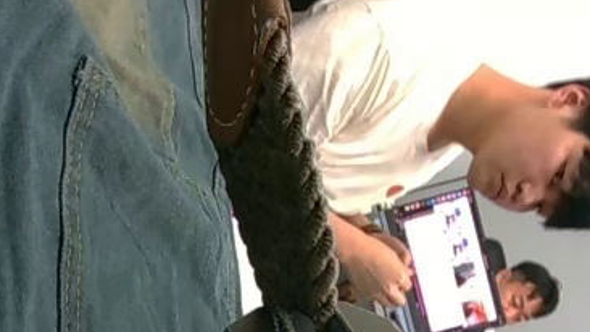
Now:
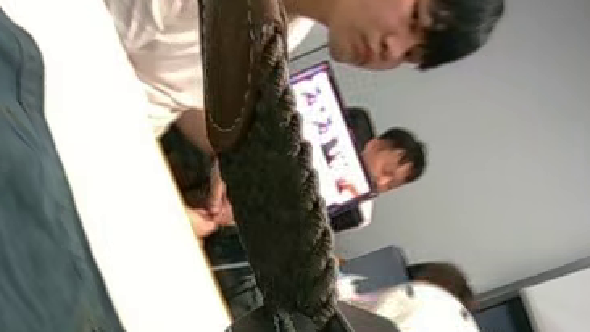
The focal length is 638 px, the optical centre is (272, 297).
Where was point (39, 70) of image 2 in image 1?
hidden
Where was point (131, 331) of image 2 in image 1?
out of view
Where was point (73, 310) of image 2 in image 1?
out of view
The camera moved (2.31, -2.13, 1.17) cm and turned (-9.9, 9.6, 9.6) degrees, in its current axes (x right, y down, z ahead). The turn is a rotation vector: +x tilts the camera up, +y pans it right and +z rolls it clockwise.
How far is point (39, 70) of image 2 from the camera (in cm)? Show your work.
Same point in image 1: hidden, so can't triangulate
Estimated depth ≈ 37.6 cm
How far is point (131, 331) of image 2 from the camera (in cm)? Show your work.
Same point in image 1: out of view, so can't triangulate
Estimated depth ≈ 37.8 cm
